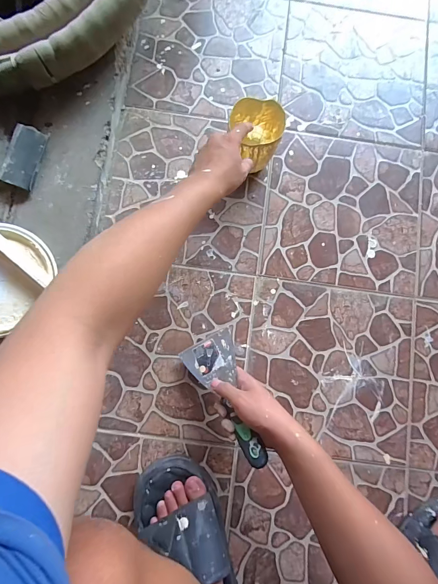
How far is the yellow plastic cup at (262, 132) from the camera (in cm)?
52.8
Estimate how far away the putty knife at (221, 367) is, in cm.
46.3
